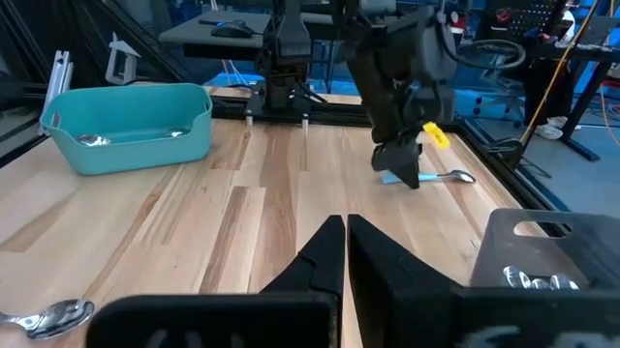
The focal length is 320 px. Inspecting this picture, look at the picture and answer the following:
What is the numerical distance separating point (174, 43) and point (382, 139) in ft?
2.547

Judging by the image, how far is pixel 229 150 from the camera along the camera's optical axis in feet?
1.690

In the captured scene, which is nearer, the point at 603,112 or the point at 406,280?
the point at 406,280

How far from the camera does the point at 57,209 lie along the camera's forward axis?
365 millimetres

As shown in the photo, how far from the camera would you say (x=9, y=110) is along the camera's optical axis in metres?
0.567

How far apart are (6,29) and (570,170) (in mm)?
4097

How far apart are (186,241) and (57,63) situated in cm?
44.4

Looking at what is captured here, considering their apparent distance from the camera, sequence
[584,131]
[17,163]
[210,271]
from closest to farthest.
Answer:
[210,271]
[17,163]
[584,131]

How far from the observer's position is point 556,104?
2711 mm

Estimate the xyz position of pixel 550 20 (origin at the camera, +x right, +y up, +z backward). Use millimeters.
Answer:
(1444, 944, -1918)

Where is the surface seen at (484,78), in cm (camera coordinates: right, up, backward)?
(175.5, 98.9, -324.9)

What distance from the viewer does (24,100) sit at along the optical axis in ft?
1.912

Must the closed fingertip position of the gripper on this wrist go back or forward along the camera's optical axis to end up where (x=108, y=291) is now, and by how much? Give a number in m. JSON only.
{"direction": "forward", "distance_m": 0.174}

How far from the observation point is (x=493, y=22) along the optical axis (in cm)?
185.5

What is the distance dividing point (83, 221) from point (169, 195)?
0.093 metres

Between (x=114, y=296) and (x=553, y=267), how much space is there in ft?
1.421

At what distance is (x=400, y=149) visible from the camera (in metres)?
0.375

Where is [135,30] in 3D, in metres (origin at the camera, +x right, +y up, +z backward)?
(-0.312, 0.248, -0.537)

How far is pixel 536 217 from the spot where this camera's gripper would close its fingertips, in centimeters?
28.0

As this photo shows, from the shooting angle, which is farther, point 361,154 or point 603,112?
point 603,112

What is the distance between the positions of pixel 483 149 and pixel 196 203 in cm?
48.1

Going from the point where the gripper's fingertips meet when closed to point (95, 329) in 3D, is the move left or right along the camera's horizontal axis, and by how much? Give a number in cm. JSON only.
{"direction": "left", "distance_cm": 3.6}

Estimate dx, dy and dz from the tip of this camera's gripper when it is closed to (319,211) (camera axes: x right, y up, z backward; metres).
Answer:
(-0.006, -0.029, -0.294)

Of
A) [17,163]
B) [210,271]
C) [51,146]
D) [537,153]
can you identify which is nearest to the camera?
[210,271]

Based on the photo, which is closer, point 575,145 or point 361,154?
point 361,154

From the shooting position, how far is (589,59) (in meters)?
2.134

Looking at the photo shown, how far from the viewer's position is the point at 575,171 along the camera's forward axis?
233.1 cm
